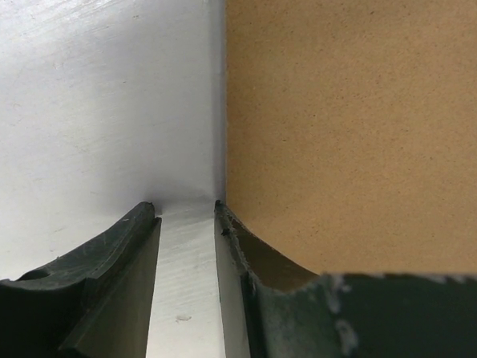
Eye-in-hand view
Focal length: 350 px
the brown backing board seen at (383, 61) camera depth ... 12 centimetres
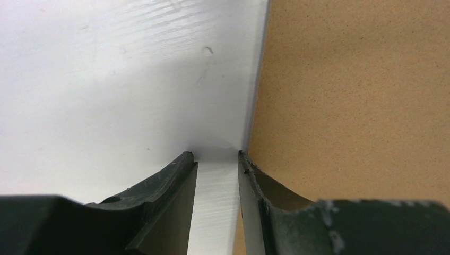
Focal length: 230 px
the brown backing board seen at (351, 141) camera depth ... 14 centimetres
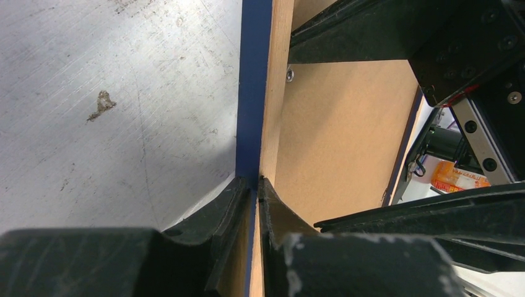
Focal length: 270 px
the dark blue strip seen at (255, 25) camera depth ... 12 centimetres
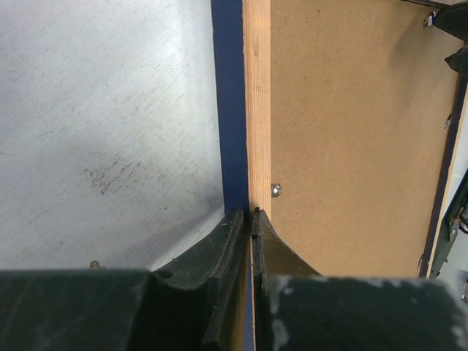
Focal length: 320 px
the black strip seen at (453, 128) camera depth ... 36 centimetres
